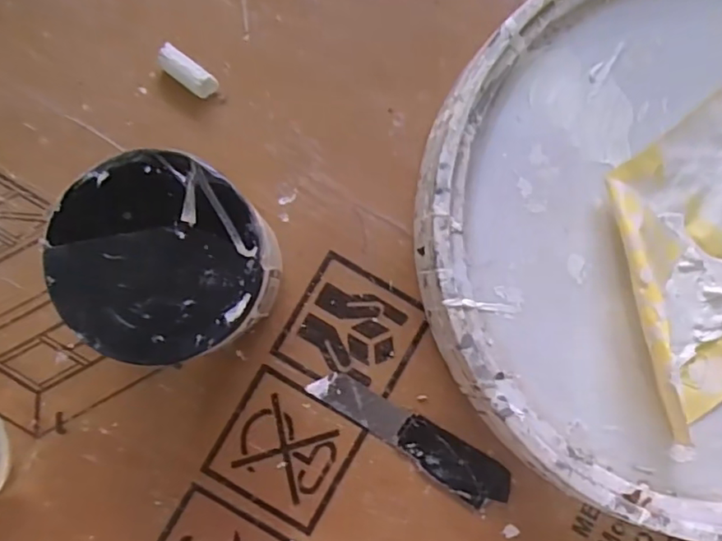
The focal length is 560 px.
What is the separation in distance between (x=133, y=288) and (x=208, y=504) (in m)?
0.13

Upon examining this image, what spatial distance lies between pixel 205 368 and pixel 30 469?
0.316 feet

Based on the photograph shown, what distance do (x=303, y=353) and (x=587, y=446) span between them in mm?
146

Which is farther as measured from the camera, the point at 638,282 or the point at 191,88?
the point at 191,88

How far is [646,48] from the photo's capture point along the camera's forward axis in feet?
0.93

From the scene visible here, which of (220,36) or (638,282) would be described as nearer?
(638,282)

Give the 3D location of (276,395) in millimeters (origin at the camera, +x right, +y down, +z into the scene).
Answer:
(-43, 64, 287)

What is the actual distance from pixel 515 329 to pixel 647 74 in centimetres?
14.5

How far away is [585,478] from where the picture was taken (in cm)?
25.7

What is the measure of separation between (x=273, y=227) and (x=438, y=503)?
0.16m

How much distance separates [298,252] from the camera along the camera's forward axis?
291 millimetres

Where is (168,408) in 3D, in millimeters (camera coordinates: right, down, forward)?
(-96, 69, 283)

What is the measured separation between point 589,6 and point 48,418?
340 mm

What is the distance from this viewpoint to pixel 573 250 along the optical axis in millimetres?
275

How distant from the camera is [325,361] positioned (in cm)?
28.8

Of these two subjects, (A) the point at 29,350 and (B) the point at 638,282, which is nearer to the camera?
(B) the point at 638,282

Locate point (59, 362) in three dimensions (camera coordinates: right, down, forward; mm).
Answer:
(-151, 46, 282)

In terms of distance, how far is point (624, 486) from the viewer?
0.860 feet

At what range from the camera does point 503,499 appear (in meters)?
0.28

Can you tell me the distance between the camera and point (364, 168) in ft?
0.97

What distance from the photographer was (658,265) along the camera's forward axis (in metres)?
0.27
